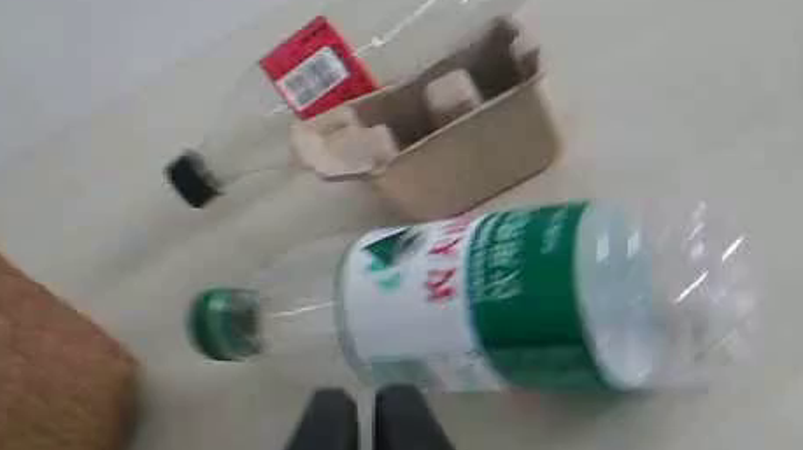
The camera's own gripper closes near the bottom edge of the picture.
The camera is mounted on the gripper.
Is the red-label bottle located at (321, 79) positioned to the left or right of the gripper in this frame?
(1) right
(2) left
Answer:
2
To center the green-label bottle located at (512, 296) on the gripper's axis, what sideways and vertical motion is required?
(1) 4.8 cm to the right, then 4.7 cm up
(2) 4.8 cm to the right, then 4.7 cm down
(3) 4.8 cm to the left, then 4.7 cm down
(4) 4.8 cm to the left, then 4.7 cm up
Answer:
2
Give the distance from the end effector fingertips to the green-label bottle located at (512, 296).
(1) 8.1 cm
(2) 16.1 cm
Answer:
2
